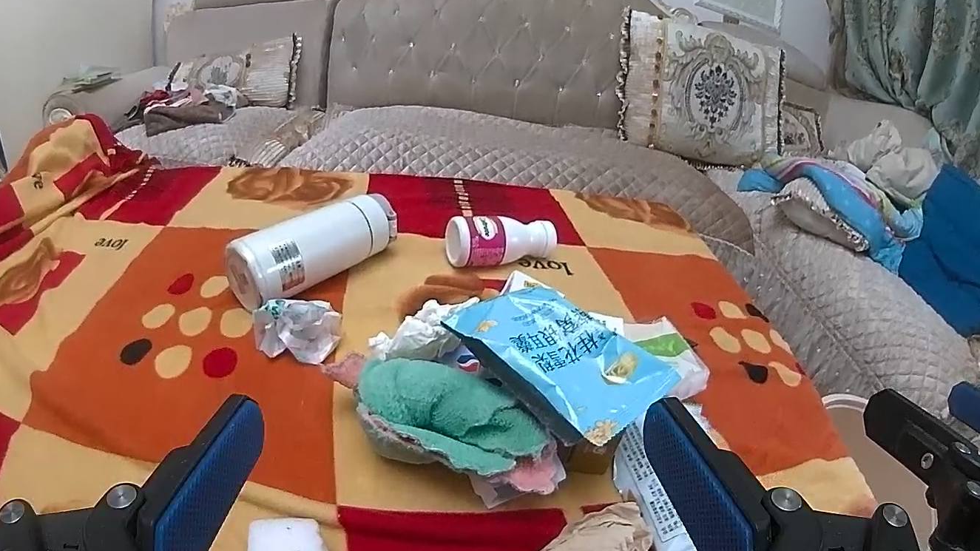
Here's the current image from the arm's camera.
If a marble started at the white flask at x=281, y=259 and rolled straight toward the left edge of the photo, would it cross the photo's centre line?

No.

Suppose a light puff of air blows the white flask at x=281, y=259 slightly toward the camera's left. Do the white flask at x=281, y=259 and the small pink-labelled bottle at x=474, y=239 end up closer together or further apart?

Further apart.

